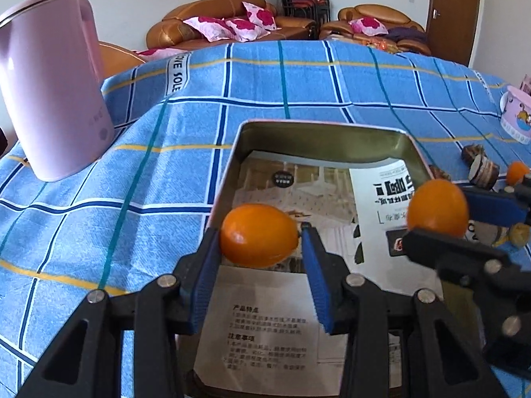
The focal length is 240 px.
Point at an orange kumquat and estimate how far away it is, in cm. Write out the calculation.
Pixel: (259, 234)
Endpoints: (219, 235), (298, 235)
Span in the image = 298 - 219 = 79 px
Physical span ~ 3.8 cm
Distance = focal length * physical span / span in the image = 240 * 3.8 / 79 = 11.5 cm
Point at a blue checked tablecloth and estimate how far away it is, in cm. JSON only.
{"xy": [68, 219], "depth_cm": 17.3}
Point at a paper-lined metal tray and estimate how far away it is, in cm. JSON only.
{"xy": [320, 135], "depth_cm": 20.1}
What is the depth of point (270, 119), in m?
0.200
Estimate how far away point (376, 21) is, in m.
2.599
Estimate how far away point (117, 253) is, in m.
0.154
